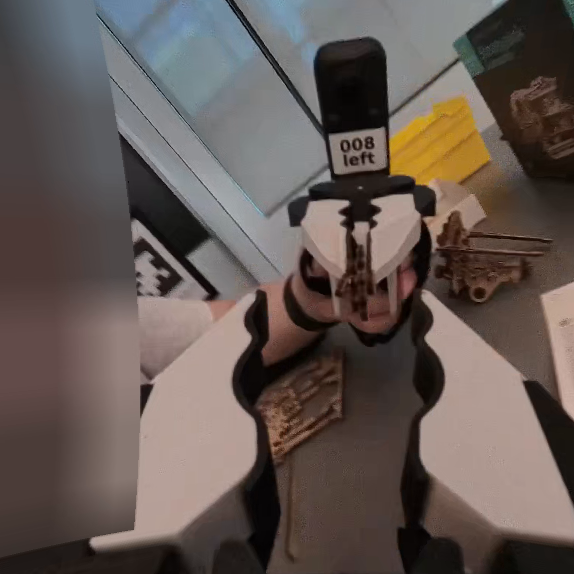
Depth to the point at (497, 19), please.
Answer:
It's 0.3 m away.
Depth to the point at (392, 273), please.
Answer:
It's 0.2 m away.
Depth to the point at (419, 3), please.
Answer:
It's 2.7 m away.
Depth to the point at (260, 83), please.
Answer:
It's 2.9 m away.
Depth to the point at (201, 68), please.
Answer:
It's 3.0 m away.
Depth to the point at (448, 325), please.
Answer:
It's 0.1 m away.
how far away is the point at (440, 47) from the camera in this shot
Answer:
2.7 m or so.
